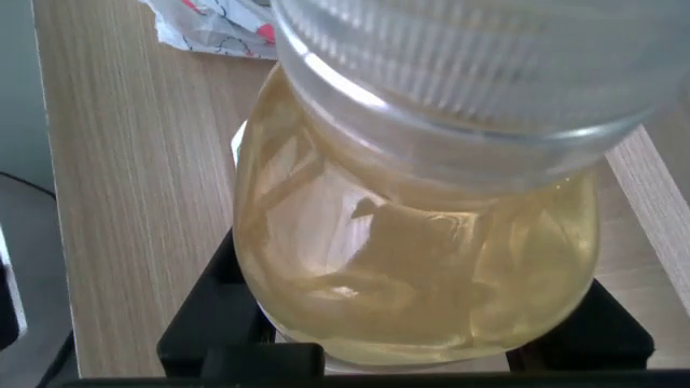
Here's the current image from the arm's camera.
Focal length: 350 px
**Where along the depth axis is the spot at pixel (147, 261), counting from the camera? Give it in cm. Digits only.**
29.5

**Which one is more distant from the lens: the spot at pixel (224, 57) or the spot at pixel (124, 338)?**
spot at pixel (224, 57)

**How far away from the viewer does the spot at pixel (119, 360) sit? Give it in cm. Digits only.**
26.2

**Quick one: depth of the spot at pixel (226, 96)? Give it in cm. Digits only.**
39.0

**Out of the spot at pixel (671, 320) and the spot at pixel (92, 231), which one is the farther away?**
spot at pixel (92, 231)

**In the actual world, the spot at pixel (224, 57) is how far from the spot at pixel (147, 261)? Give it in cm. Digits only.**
24.4

